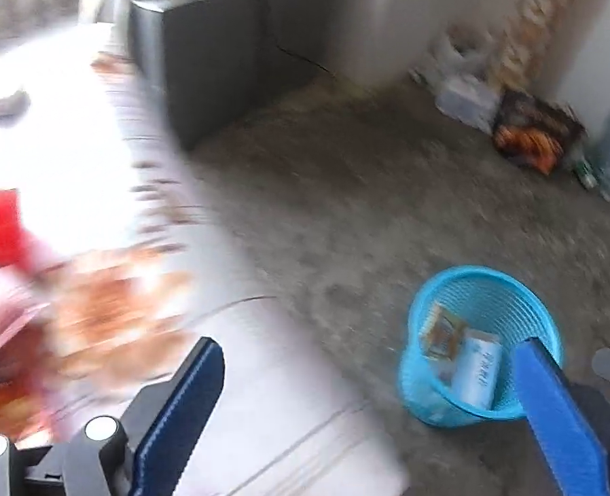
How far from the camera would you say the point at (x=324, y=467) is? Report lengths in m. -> 0.212 meters
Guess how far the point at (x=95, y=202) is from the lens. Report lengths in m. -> 0.305 meters
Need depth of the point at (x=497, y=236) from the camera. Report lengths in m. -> 0.973 meters
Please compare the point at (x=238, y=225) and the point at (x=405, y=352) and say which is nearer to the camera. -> the point at (x=405, y=352)
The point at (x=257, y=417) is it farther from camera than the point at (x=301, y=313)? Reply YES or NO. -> NO
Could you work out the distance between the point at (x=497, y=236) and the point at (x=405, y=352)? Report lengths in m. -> 0.426 meters
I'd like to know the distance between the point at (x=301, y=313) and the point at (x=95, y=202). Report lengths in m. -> 0.550 meters
